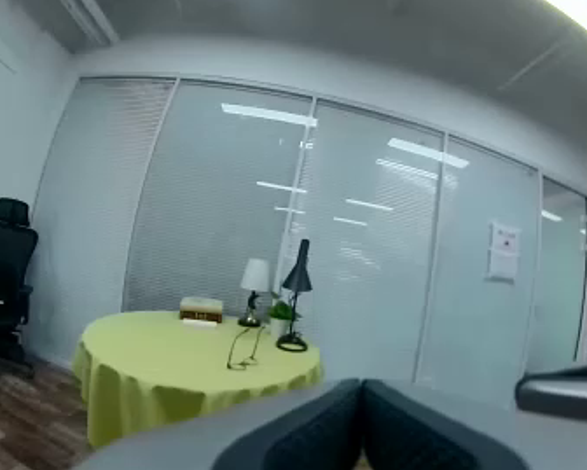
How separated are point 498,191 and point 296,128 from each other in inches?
70.99

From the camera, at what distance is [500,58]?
1.981 m

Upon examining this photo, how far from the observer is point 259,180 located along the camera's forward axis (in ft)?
6.142

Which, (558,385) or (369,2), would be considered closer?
(558,385)

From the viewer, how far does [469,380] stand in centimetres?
165.4

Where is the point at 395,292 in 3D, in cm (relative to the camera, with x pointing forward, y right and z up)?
(175.0, 72.1, -41.6)

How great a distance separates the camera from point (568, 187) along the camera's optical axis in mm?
1858

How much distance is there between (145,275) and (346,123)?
183.2cm

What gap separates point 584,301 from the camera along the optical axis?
1.700 meters

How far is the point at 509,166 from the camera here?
1870 mm

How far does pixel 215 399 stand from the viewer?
66.3cm

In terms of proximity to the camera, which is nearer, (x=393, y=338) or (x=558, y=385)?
(x=558, y=385)

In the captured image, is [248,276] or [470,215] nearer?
[248,276]

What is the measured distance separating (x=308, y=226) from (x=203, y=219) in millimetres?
727

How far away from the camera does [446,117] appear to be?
1.923m

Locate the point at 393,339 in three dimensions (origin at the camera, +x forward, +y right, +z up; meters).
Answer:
(1.710, 0.702, -0.763)

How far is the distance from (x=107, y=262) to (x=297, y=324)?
145.8 centimetres

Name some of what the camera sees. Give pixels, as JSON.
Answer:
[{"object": "glasses", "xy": [247, 343]}]
